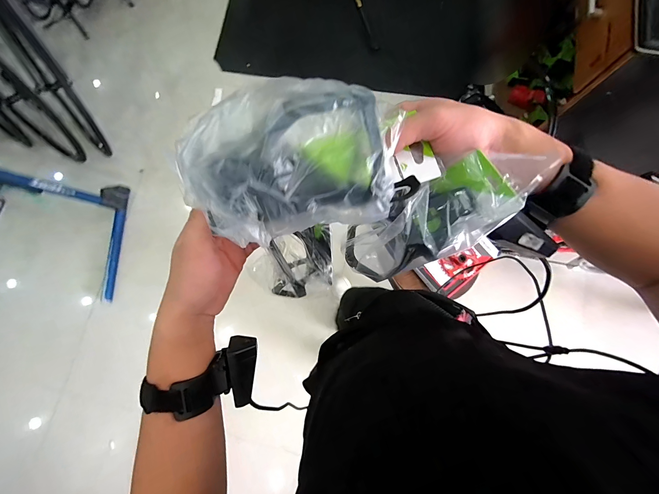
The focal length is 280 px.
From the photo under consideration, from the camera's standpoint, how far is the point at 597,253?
0.934ft

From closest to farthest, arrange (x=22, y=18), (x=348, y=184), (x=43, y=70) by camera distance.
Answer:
(x=348, y=184), (x=22, y=18), (x=43, y=70)

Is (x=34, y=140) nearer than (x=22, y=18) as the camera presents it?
No

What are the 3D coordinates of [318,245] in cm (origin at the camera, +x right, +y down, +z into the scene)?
(-1.3, -0.2, 32.4)

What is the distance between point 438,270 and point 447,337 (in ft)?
2.111

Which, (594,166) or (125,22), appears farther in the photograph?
(125,22)

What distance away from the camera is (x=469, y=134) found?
22.5 centimetres

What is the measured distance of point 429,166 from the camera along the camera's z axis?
23.9cm

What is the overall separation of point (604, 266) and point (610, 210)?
71 mm

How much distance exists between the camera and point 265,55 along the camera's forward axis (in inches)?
77.20

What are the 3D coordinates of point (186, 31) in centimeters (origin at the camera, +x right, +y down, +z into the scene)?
(-93.8, -141.3, 182.6)

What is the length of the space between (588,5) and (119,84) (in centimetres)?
230.7

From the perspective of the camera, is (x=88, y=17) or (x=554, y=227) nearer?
(x=554, y=227)

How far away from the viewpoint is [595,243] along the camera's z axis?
0.279 metres

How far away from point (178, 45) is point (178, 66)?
152mm

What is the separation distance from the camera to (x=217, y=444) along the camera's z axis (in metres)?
0.298

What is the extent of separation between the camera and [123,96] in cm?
175.4

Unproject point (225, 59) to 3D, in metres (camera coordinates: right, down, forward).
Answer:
(-0.669, -1.208, 1.796)

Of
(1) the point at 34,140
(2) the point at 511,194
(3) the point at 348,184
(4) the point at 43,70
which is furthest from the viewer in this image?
(1) the point at 34,140

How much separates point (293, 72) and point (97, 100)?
1285 millimetres

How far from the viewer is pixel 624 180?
0.818ft

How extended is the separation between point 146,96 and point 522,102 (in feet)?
7.274

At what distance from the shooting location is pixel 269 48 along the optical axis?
1.969 metres
